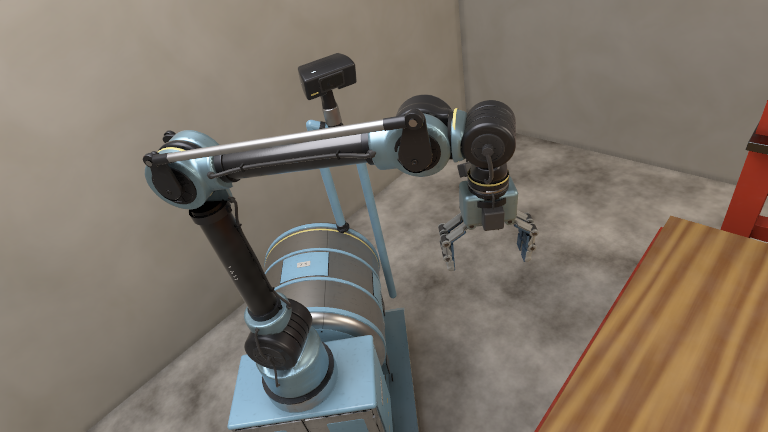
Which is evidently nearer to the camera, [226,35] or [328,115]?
[328,115]

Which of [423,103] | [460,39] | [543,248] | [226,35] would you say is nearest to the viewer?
[423,103]

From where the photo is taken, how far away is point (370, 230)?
2695mm

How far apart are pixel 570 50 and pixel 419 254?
1.43 meters

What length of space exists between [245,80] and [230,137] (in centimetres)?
25.3

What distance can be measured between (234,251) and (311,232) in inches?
27.69

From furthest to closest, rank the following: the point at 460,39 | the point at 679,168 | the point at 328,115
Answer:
the point at 460,39
the point at 679,168
the point at 328,115

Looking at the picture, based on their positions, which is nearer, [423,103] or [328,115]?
[423,103]

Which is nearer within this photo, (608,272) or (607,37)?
(608,272)

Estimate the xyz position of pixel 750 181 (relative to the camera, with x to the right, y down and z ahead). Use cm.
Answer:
(97.8, -9.2, 126.1)

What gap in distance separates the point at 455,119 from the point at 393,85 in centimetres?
216.4

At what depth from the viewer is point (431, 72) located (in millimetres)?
2964

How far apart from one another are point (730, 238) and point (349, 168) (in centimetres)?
189.7

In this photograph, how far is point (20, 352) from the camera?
1.71m

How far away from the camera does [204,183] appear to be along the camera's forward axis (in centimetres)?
81.6

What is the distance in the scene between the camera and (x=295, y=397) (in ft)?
3.96

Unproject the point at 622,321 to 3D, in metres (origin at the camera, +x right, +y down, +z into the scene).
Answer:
(0.503, 0.223, 0.997)

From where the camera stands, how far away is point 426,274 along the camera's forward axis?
2358 mm

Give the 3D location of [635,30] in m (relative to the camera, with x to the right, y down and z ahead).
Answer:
(1.258, -0.928, 2.364)

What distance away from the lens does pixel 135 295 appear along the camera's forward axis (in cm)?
196.8

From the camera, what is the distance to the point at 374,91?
263.8cm

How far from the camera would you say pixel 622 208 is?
2.48 meters

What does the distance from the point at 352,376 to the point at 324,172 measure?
0.63 metres
